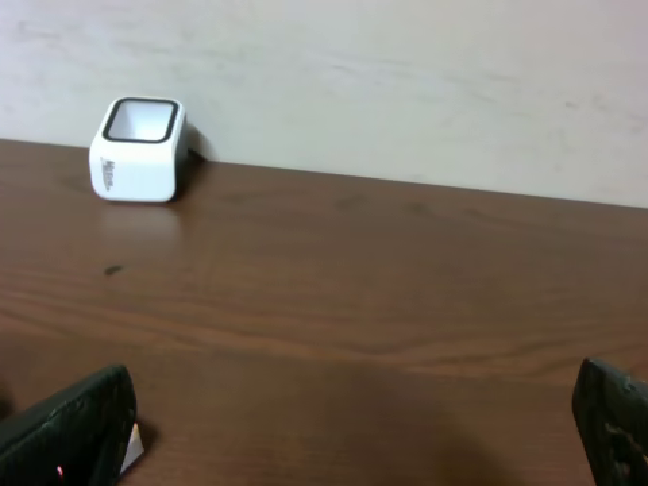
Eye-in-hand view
Prompt: the spot at (281,459) or the spot at (563,56) nearer to camera
Response: The spot at (281,459).

Prompt: How much distance separates the camera from the spot at (502,277)? Roughly is fine.
Response: 43 cm.

Prompt: Which one's nearer, the spot at (466,281) or the spot at (137,103)?
Response: The spot at (466,281) is nearer.

Prompt: Give me the range from the camera to the spot at (520,89). Roughly is fine.
Response: It's 54 cm away.

Prompt: What's the range from the camera to the spot at (516,234)? Roughly is fine.
Response: The depth is 51 cm.

